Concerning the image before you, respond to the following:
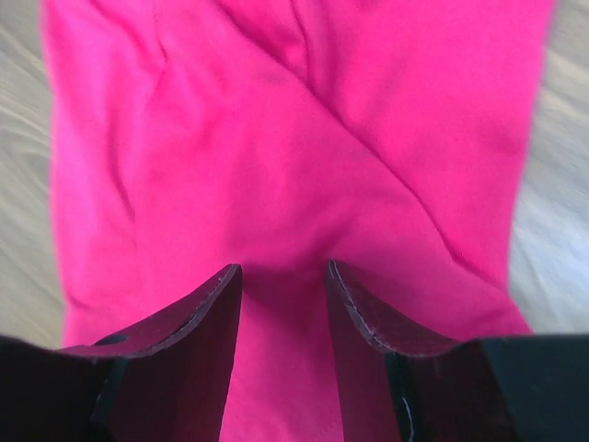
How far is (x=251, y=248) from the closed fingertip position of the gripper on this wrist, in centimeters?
2.0

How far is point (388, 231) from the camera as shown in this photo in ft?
0.465

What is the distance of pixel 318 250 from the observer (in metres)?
0.152

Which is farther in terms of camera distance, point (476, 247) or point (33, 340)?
point (33, 340)

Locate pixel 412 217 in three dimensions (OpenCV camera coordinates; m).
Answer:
(0.044, -0.002, 0.139)

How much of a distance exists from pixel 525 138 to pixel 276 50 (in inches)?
3.92

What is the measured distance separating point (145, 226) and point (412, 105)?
13.2 centimetres

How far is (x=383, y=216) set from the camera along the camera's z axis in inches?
5.60

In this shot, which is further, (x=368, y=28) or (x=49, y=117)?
(x=49, y=117)

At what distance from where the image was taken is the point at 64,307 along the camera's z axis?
21.8 cm

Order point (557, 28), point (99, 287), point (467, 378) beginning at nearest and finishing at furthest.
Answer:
point (467, 378) → point (557, 28) → point (99, 287)

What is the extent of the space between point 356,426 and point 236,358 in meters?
0.106

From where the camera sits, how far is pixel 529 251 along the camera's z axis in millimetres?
128

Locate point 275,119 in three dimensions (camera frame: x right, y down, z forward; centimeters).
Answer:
(-0.8, -4.3, 14.9)

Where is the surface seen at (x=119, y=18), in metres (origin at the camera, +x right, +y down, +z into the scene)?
(-0.085, -0.098, 0.172)

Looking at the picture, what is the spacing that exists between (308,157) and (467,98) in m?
0.062

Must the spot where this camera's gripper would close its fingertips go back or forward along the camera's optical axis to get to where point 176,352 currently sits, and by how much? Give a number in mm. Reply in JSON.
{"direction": "back", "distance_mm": 81}

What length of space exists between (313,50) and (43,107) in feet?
0.517

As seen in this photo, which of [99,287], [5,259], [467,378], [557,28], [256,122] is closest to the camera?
[467,378]

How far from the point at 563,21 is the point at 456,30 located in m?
0.031

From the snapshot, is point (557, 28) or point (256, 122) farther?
point (256, 122)

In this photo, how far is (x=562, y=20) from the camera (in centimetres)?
11.5

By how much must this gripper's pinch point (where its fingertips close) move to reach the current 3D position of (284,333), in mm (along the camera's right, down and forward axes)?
(0, 30, 13)

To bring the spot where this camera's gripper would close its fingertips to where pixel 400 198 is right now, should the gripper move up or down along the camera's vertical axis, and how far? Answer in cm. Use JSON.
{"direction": "up", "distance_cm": 2.9}

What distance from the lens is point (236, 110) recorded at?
0.156 metres

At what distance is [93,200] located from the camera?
0.188 m

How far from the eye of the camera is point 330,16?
13.9 cm
